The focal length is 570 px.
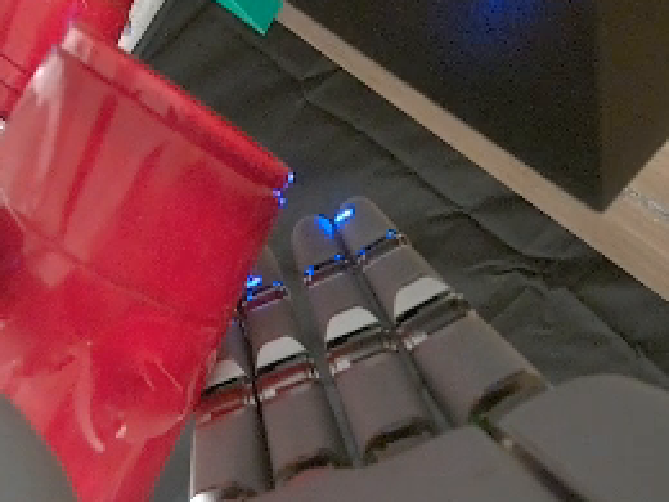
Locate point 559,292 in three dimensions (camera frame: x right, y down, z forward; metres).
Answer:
(0.252, 0.049, 0.725)

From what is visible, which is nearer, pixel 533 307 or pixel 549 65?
pixel 549 65

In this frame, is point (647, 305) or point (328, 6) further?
point (647, 305)

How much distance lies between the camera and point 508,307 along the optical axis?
741 mm

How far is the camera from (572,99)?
0.350ft

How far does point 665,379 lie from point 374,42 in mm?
634

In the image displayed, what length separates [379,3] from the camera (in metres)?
0.140

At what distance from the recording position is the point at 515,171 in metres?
0.665

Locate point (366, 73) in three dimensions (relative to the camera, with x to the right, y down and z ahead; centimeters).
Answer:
(3.2, -20.2, 78.1)

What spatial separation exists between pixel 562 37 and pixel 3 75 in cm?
30.1

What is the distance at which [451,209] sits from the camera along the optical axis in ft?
2.573

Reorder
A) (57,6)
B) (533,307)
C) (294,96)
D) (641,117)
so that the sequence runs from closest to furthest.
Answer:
(641,117)
(57,6)
(533,307)
(294,96)

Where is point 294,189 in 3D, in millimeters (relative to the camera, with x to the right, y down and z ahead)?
(-66, -81, 875)

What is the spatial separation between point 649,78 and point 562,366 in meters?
0.653

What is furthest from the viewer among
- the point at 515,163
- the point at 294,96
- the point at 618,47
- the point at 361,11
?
the point at 294,96

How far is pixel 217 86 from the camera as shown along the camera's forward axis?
96.2 cm

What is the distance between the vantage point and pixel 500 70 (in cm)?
11.9

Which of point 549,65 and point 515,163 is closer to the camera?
point 549,65

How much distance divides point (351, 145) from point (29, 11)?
1.903 feet

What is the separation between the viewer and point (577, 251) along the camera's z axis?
0.726 m

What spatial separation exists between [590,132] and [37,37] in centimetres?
29.2

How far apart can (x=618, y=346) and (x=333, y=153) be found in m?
0.422

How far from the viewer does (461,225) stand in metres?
0.777
